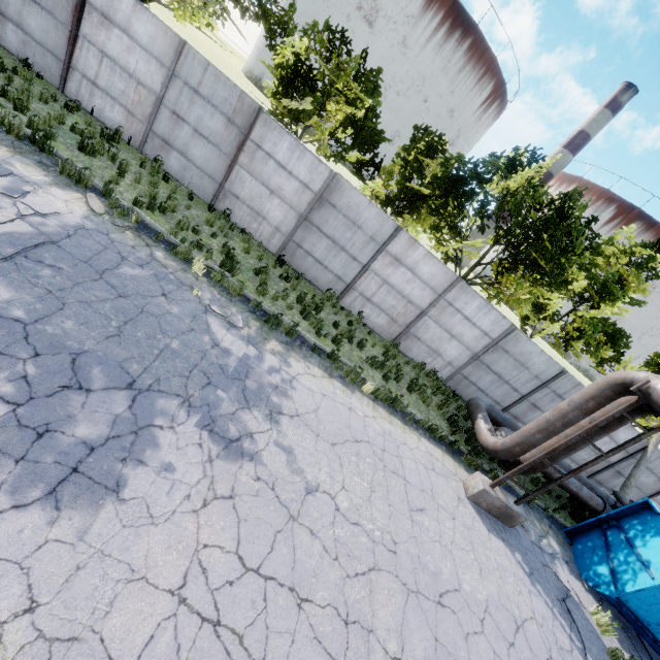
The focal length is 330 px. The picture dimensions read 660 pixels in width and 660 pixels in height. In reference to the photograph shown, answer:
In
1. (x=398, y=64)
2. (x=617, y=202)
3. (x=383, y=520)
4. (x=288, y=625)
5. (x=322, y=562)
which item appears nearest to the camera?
(x=288, y=625)

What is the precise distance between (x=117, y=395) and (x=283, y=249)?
27.8 ft

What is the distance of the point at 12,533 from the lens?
3.35 m

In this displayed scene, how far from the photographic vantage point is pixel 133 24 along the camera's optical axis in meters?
9.87

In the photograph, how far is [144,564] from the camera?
3.83 meters

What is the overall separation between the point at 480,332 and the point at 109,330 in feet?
39.6

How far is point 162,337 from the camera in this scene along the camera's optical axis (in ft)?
20.9

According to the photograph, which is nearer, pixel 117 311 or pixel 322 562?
pixel 322 562

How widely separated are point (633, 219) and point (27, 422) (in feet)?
314

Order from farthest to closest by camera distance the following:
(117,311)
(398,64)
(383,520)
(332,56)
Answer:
(398,64) > (332,56) > (383,520) > (117,311)

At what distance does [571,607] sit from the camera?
331 inches

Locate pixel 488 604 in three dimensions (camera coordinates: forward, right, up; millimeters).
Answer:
(6809, 3266, -5670)

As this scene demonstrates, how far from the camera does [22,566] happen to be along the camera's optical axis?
3238 mm

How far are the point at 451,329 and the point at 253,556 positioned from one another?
1072 cm

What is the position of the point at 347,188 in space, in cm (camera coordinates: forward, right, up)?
(1117, 58, 480)

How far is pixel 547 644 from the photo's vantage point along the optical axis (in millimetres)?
7086

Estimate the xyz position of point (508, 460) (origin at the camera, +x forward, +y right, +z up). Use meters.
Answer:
(9.92, 5.38, -3.92)

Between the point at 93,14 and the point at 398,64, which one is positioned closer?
the point at 93,14

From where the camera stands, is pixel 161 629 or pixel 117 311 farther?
pixel 117 311

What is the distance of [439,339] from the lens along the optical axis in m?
13.3

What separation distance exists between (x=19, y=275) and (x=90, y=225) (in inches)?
94.9

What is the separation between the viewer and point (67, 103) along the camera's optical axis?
10180 mm

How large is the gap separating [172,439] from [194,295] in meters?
3.85
